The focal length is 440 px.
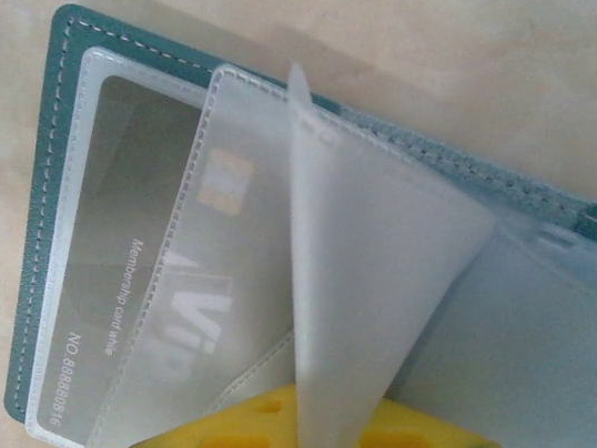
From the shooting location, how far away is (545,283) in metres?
0.072

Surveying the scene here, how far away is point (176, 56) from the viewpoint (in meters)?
0.081

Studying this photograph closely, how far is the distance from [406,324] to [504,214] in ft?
0.082

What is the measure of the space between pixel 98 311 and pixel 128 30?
0.058 metres

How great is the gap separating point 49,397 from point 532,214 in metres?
0.113

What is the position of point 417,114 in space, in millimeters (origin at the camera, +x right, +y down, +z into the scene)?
(21, -19, 77)

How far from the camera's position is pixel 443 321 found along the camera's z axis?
0.256ft

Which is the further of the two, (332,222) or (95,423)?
(95,423)

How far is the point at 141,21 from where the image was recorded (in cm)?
9.0

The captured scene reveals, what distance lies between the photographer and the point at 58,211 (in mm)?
93

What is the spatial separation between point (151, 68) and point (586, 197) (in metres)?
0.079

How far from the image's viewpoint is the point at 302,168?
0.076 m

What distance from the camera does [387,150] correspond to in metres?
0.074

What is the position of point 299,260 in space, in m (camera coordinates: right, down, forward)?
(0.000, 0.006, 0.077)

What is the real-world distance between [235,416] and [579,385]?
6.1 centimetres

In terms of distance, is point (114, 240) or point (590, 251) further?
point (114, 240)

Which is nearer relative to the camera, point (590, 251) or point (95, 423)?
point (590, 251)

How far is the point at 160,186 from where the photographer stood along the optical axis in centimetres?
8.4

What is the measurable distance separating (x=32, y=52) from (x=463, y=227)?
0.322 feet

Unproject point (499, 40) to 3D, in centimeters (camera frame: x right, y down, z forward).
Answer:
(3.3, -3.0, 7.1)

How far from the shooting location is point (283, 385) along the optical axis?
0.286 ft
